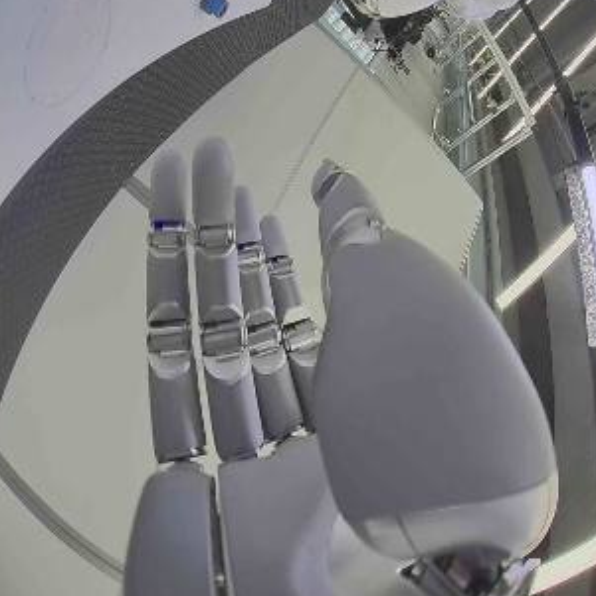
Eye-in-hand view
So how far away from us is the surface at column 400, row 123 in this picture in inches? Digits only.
41.5
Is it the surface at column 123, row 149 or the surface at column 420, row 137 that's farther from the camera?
surface at column 420, row 137
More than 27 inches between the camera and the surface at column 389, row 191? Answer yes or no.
yes
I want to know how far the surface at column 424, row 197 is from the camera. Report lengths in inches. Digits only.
44.7
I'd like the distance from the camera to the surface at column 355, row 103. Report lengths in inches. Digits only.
39.3
